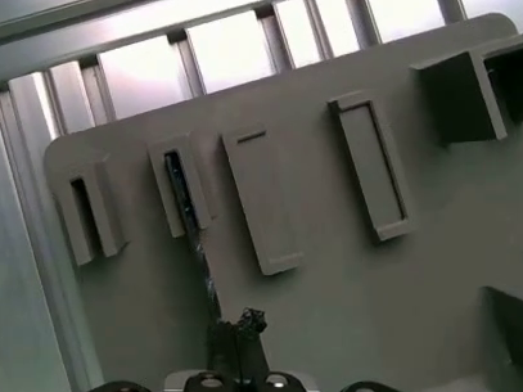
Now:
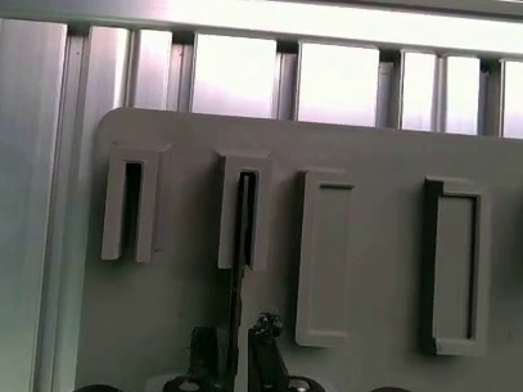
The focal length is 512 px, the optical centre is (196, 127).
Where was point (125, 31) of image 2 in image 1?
[38, 74]
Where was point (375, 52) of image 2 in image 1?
[251, 12]
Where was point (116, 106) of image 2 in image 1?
[53, 137]
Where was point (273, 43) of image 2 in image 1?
[163, 37]
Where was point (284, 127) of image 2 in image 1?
[197, 104]
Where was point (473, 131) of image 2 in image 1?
[356, 48]
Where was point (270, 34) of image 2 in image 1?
[158, 31]
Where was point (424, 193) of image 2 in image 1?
[330, 114]
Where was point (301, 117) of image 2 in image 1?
[209, 90]
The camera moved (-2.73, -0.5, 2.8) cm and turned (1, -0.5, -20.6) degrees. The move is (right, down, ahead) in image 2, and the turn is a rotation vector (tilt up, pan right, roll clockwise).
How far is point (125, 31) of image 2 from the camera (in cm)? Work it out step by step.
Same point in image 1: (38, 74)
Lens distortion: small
Corrected for the turn = (38, 74) rotated by (-1, 0.5, 20.6) degrees = (70, 32)
Parallax in x = 70 - 125 = -55 px
Pixels from centre = 70 - 196 = -126 px
Depth = (focal length * move right - pixels from centre * move ahead) / parallax = (512 * (-2.73) - (-126) * 2.8) / (-55) = (-1397.76 - (-352.8)) / (-55) = -1044.96 / (-55) = 19.0 cm
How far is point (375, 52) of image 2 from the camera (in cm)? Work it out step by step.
Same point in image 1: (251, 12)
Lens distortion: small
Corrected for the turn = (251, 12) rotated by (-1, 0.5, 20.6) degrees = (291, 48)
Parallax in x = 291 - 375 = -84 px
Pixels from centre = 291 - 196 = 95 px
Depth = (focal length * move right - pixels from centre * move ahead) / parallax = (512 * (-2.73) - 95 * 2.8) / (-84) = (-1397.76 - 266) / (-84) = -1663.76 / (-84) = 19.8 cm
